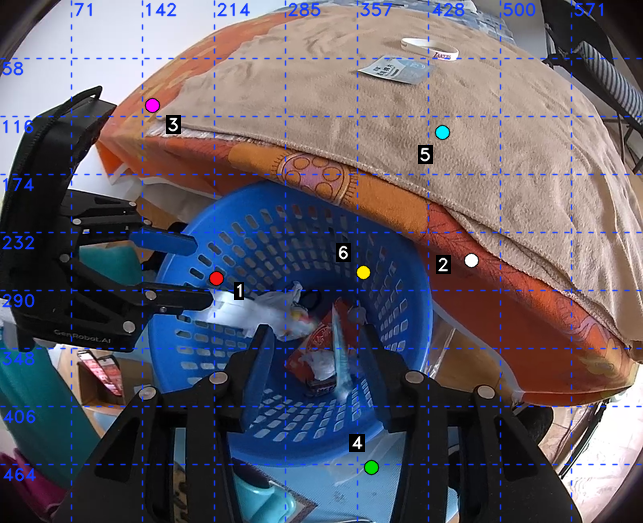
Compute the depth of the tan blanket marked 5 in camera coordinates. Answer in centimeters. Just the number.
14.2
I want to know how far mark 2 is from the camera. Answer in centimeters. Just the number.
12.2
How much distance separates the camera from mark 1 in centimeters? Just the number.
28.7
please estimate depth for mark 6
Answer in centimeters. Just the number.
31.1
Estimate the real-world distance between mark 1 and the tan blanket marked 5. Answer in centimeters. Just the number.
28.0
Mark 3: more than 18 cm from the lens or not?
Yes.
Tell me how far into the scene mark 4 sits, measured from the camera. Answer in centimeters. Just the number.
29.9
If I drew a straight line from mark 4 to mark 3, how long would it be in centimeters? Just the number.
74.1
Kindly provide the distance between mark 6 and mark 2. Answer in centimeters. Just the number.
19.1
